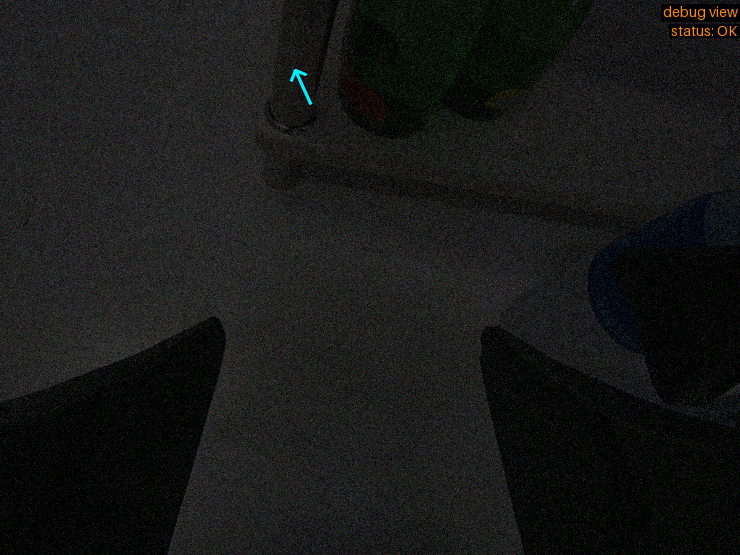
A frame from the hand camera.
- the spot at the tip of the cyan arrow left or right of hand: Left
